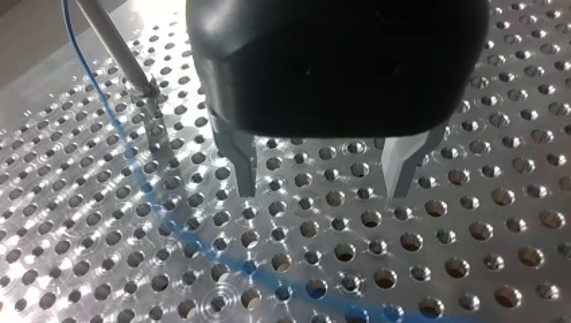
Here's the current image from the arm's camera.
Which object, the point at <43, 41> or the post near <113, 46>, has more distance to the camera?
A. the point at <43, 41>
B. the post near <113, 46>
A
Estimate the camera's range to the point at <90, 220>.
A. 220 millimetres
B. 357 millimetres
A
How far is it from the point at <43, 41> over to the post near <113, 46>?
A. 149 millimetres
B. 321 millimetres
A
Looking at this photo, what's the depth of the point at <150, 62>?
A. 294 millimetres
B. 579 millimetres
A
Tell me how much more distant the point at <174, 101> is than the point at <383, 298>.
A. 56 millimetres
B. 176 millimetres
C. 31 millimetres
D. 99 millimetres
D
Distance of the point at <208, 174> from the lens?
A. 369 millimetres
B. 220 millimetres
B
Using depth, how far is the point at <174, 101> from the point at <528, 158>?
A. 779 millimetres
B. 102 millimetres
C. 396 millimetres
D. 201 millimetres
D
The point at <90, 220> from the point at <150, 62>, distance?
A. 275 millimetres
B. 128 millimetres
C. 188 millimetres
B
